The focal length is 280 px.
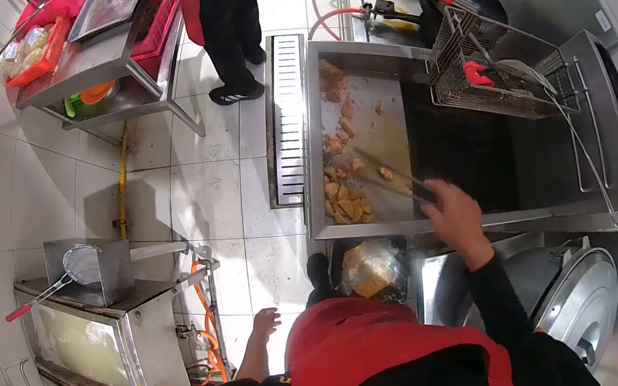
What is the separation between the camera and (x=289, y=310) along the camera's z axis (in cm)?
131.5

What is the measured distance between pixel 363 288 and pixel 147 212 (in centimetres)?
118.1

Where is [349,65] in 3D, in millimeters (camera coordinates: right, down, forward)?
(89, -289, 571)

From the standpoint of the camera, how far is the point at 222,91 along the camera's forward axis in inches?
50.91

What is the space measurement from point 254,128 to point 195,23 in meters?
0.678

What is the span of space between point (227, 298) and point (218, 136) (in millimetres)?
850

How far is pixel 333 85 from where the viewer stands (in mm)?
563

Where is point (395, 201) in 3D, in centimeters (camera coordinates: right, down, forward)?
(18.1, 1.9, 56.0)

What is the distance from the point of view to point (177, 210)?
1.351 meters

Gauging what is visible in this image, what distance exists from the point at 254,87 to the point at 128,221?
1.014 meters

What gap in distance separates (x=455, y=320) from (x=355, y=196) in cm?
57.7

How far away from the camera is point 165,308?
0.693 metres

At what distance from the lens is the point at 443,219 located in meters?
0.385

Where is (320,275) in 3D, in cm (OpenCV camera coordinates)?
(5.6, 41.7, 134.5)

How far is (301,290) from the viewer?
1313 mm

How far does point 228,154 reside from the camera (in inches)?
54.24

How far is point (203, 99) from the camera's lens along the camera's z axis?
1399 millimetres
